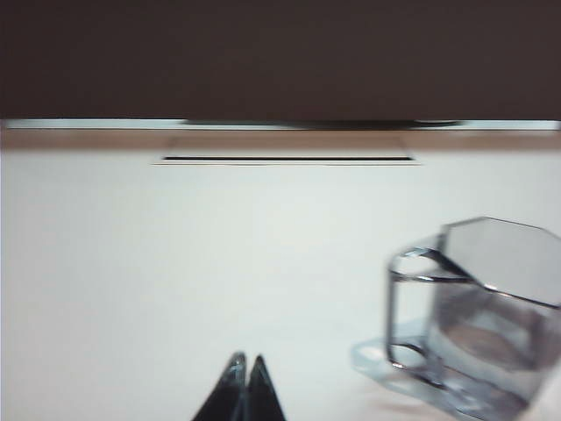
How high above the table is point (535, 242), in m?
0.10 metres
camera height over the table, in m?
0.24 metres
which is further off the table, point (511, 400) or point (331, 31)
point (331, 31)
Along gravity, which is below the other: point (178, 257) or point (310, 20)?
point (178, 257)
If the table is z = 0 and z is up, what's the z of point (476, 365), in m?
0.05 metres
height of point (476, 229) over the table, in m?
0.10 metres
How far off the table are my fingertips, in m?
0.16 metres
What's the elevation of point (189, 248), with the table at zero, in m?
0.00 metres
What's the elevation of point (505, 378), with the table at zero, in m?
0.04 metres
